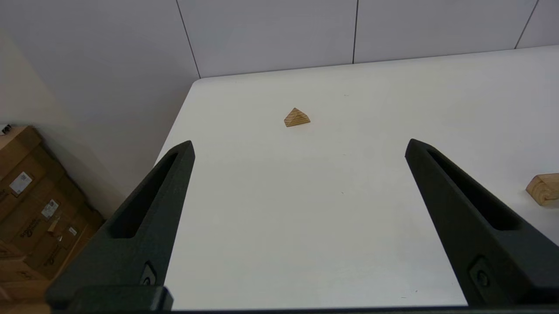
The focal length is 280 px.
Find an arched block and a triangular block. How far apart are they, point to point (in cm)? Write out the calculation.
Arched block: pixel (543, 188), depth ≈ 35.8 cm
Triangular block: pixel (296, 117), depth ≈ 54.5 cm
Difference across the image ≈ 33.1 cm
Depth difference = 54.5 − 35.8 = 18.7 cm
Total distance = √(difference across the image² + depth difference²) = √(33.1² + 18.7²) = 38.0 cm
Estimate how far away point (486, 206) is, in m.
0.082
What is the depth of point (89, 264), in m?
0.065
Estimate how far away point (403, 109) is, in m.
0.553
